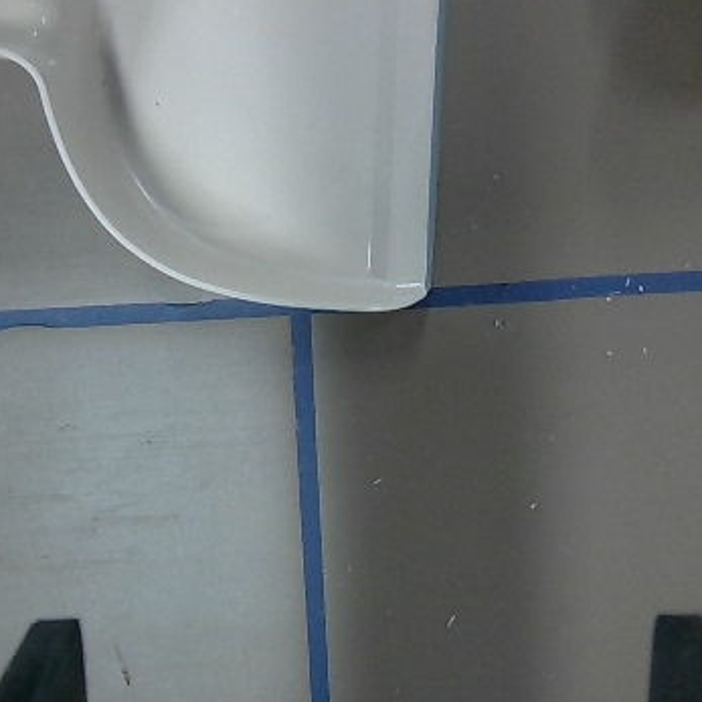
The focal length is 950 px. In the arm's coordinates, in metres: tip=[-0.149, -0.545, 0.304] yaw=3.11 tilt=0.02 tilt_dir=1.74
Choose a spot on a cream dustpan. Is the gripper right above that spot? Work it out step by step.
Cream dustpan: pixel (264, 94)
Where the gripper would land: (334, 330)
Error right in the picture ≈ -0.031 m
Error up in the picture ≈ 0.109 m
Picture right, in the arm's axes = (cos(yaw), sin(yaw)) = (cos(3.11), sin(3.11)) = (-1.000, 0.032)
Picture up, in the arm's axes = (-sin(yaw), cos(yaw)) = (-0.032, -1.000)
Move = error right · picture right + error up · picture up = -0.031 · (-1.000, 0.032) + 0.109 · (-0.032, -1.000) = (0.028, -0.110) m
Target = tip + move = (-0.149, -0.545) + (0.028, -0.110) = (-0.121, -0.655) m
Distance to move = √(0.028² + (-0.110)²) = 0.114 m
Lined up (within 0.02 m)? 0.114 ≥ 0.02, so no
